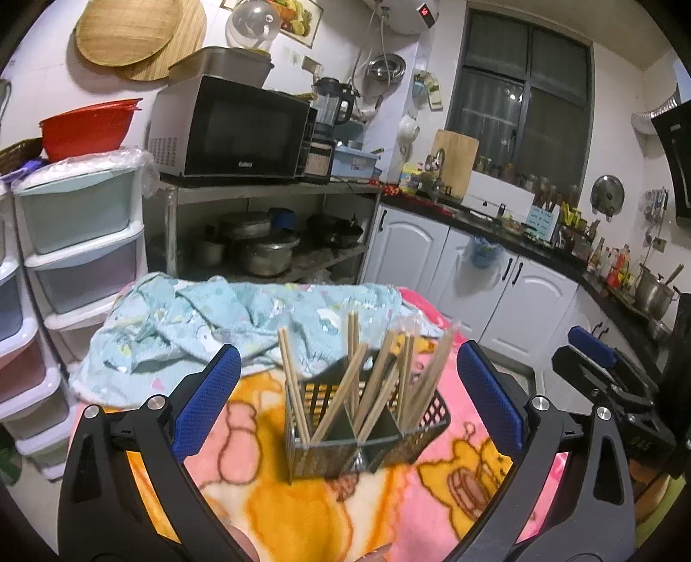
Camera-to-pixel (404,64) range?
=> Approx. 51.3 inches
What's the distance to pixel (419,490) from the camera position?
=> Approx. 10.1 inches
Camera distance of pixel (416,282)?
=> Approx. 60.0 inches
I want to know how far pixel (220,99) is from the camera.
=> Approx. 19.3 inches
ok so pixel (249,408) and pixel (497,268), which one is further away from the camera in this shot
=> Pixel (497,268)
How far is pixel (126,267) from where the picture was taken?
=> Approx. 19.9 inches
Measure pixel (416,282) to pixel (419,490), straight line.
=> Approx. 52.3 inches
